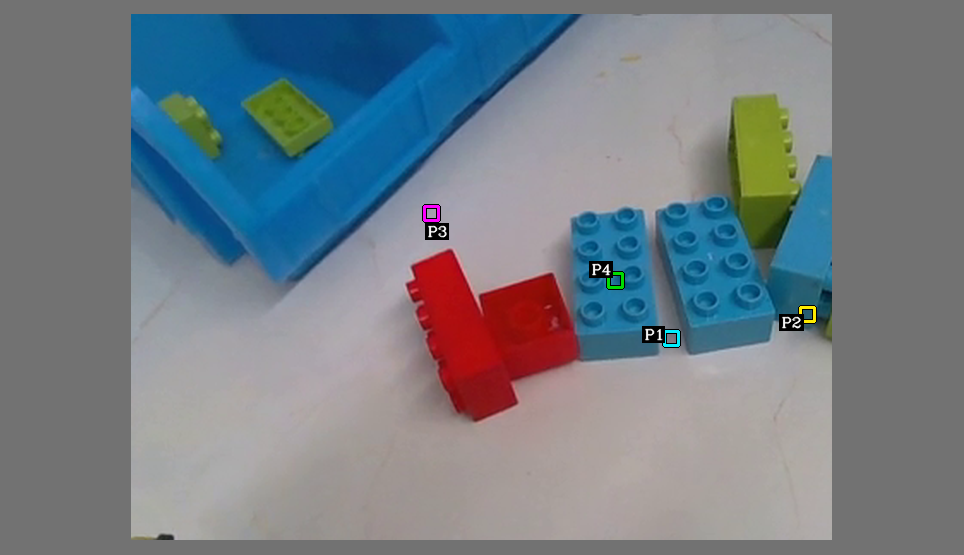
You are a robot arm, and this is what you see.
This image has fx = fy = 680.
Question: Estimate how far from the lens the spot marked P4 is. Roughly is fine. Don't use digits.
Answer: two hundred sixty-nine millimetres

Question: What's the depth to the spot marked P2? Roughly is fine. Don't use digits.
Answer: two hundred fifty millimetres

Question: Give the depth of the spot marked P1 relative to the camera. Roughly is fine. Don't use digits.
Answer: two hundred sixty-seven millimetres

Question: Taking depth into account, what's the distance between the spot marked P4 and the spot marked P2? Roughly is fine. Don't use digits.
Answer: seventy-three millimetres

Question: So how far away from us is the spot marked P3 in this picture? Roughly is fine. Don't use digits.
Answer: three hundred forty-six millimetres

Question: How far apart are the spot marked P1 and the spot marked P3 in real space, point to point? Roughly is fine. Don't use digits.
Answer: one hundred forty millimetres

